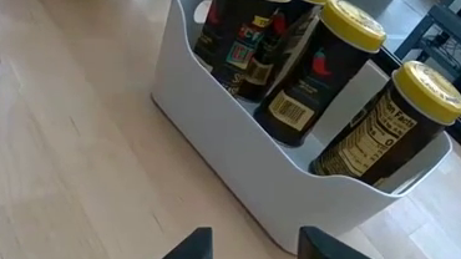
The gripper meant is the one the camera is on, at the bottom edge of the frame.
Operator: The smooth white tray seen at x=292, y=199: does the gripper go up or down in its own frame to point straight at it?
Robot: Down.
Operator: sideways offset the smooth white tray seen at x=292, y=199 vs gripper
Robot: Right: 30 millimeters.
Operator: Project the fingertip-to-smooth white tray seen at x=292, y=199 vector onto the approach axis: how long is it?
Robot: Roughly 126 millimeters.
